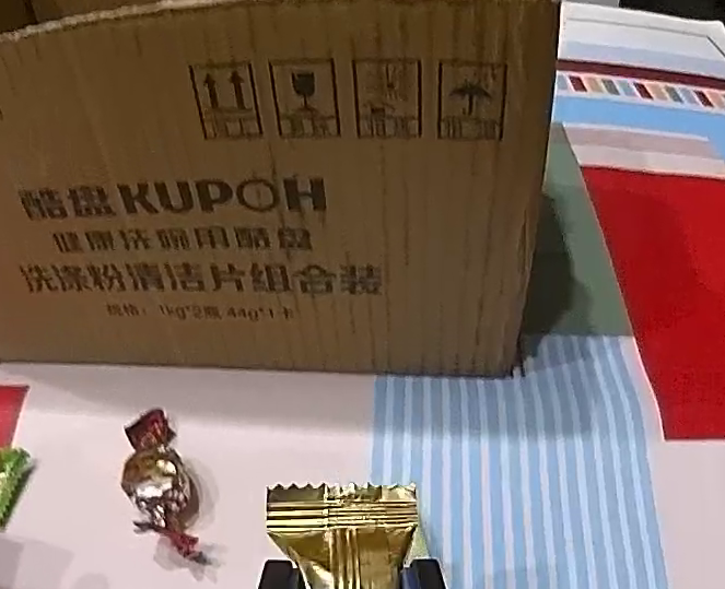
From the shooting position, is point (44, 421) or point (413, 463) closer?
point (413, 463)

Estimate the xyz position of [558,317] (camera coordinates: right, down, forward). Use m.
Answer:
(0.082, 0.008, 0.276)

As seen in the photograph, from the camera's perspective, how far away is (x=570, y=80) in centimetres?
45.1

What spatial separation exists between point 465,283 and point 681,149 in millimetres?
249

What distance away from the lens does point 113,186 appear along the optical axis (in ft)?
0.647

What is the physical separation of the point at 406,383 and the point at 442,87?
121mm

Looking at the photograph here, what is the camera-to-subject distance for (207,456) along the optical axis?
23.2 cm

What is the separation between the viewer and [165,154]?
0.188 metres

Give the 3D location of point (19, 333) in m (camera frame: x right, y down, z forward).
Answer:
(-0.142, 0.012, 0.255)

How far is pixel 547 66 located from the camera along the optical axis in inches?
6.35

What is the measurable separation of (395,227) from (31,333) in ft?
0.520

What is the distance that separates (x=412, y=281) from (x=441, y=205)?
3.2cm

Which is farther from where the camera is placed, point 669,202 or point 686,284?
point 669,202

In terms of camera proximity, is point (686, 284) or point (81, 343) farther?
point (686, 284)

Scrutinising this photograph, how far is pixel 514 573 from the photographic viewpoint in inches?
7.64

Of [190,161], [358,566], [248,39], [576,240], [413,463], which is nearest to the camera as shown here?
[358,566]

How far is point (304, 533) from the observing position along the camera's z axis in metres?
0.117

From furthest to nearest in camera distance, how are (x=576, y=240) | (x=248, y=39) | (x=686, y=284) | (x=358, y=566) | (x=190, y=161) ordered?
(x=576, y=240)
(x=686, y=284)
(x=190, y=161)
(x=248, y=39)
(x=358, y=566)

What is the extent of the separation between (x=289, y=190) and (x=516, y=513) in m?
0.125

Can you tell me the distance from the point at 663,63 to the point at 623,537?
16.49 inches

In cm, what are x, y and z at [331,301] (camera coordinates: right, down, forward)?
(-1.0, 0.2, 22.7)

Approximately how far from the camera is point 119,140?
0.185 metres

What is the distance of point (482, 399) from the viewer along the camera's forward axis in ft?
0.800
